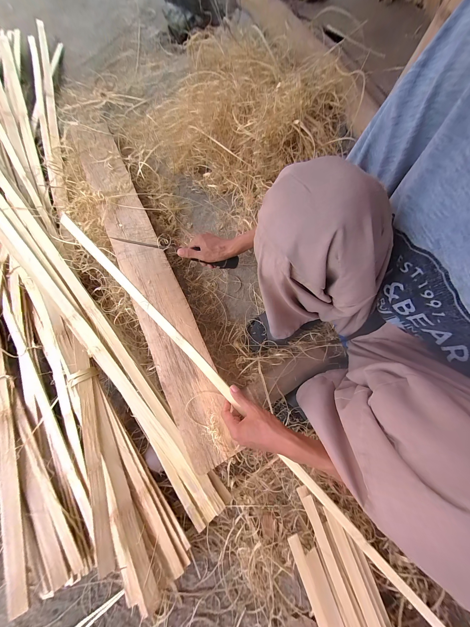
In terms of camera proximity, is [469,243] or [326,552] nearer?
[469,243]

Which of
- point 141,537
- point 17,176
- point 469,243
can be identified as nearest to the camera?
point 469,243

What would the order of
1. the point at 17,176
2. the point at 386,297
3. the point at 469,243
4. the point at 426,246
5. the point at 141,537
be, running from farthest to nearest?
the point at 17,176 → the point at 141,537 → the point at 386,297 → the point at 426,246 → the point at 469,243

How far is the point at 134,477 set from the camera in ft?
1.467

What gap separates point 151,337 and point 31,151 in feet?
2.476

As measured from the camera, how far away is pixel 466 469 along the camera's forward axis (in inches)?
4.79

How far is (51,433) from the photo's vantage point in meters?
0.477

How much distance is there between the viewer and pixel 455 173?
170 millimetres

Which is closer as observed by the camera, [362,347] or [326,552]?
[362,347]

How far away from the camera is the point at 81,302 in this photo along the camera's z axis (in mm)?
524

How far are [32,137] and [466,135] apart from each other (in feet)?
3.696

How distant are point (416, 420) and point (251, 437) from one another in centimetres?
25.9

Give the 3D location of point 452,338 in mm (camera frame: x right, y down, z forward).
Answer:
(240, 27, 225)

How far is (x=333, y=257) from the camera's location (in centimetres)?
16.8

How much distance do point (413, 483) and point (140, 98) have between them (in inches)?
49.21

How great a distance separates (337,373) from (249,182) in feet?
1.972

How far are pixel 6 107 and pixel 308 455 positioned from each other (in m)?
1.364

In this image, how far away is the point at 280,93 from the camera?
510 mm

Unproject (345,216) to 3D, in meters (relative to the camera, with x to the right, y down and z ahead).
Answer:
(0.080, -0.071, 0.148)

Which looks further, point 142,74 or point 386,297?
point 142,74

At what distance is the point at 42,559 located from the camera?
0.418m

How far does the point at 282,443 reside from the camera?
32.6 centimetres

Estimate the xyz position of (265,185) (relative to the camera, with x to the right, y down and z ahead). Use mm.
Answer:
(89, -376, 596)
